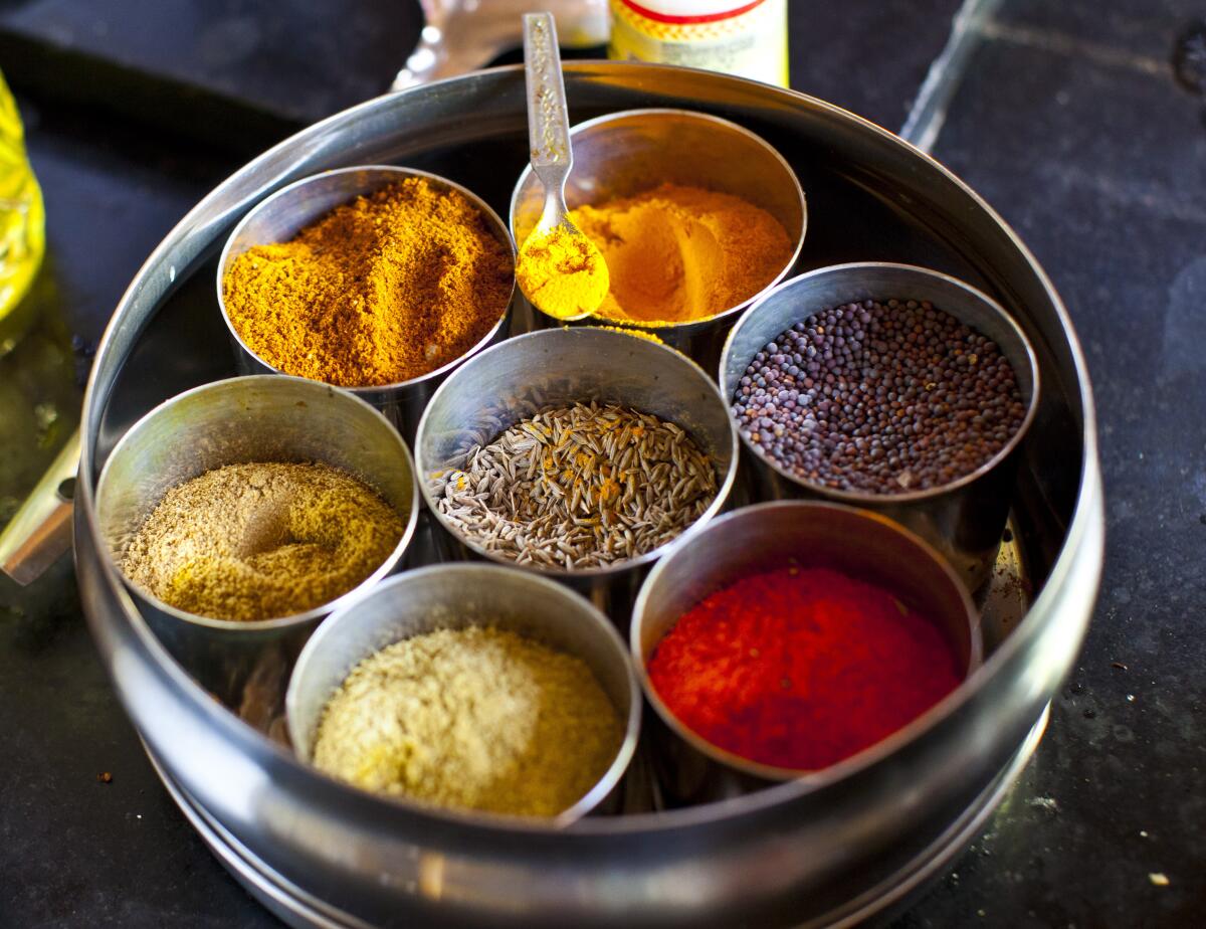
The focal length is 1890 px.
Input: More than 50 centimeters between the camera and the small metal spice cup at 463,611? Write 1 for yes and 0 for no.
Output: 0
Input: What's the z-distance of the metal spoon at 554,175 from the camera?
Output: 41.9 centimeters.
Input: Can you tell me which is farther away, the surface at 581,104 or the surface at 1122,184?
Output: The surface at 1122,184.
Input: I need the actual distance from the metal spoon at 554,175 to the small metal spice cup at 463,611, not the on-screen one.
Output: 10.7 centimeters.
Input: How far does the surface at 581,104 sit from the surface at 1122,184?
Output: 16.8 centimeters.
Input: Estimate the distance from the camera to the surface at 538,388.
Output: 40.9 centimeters.
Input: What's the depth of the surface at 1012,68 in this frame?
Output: 56.4 centimeters.
